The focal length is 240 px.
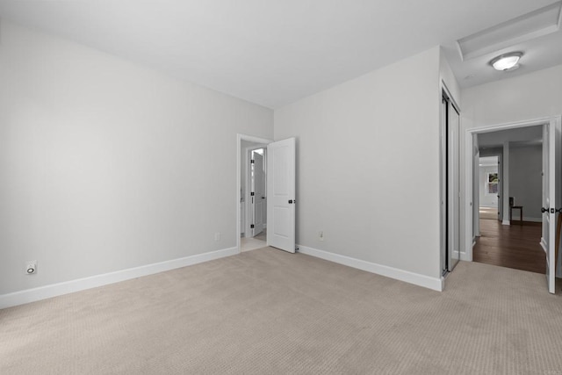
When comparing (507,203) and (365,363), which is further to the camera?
(507,203)

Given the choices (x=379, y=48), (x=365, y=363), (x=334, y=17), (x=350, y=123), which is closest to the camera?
(x=365, y=363)

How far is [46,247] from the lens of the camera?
2500mm

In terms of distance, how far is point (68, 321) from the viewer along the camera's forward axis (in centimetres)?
206

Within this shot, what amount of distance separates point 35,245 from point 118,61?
2.26 metres

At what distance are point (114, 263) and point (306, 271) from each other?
7.94ft

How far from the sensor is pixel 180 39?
101 inches

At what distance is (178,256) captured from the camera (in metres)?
3.47

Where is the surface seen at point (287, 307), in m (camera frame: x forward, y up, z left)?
(2.31, -1.16, -0.06)

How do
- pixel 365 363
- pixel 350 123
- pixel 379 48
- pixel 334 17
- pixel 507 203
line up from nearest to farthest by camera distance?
pixel 365 363
pixel 334 17
pixel 379 48
pixel 350 123
pixel 507 203

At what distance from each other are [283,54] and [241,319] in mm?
2895

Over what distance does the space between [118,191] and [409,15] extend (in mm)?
3666

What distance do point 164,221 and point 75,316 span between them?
1391 millimetres

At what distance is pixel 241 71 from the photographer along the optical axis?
3.29m

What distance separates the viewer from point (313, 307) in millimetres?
2305

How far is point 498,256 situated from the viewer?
3.93 metres

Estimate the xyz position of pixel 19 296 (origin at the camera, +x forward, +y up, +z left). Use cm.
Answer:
(235, -107, 256)

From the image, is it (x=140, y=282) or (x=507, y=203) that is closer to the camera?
(x=140, y=282)

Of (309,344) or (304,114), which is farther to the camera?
(304,114)

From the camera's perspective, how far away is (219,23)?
7.64 feet

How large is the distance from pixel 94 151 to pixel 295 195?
9.72 ft

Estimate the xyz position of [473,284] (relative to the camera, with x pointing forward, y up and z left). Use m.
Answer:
(2.86, -1.15, -2.30)

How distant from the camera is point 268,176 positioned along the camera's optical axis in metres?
4.81
